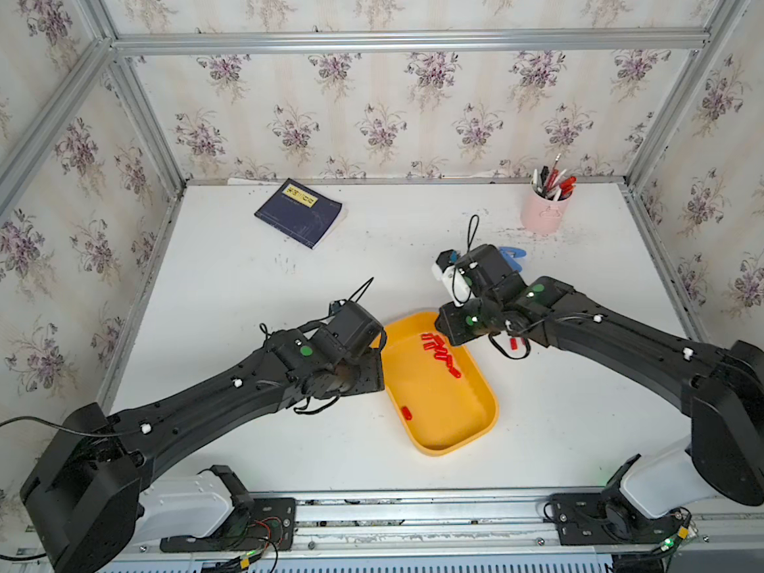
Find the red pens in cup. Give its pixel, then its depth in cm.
(552, 182), 108.6 cm
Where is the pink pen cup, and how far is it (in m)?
(540, 217), 1.076 m
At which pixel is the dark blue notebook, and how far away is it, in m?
(310, 216), 1.141 m
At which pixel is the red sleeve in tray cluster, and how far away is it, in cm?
(432, 342), 94.4 cm
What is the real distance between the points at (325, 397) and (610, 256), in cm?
72.3
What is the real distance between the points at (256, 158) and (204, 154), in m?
0.127
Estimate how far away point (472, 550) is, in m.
0.731
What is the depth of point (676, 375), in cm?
46.7
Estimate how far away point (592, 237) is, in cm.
111.7
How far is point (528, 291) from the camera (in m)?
0.631
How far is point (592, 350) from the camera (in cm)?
55.3
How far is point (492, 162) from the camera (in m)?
1.242
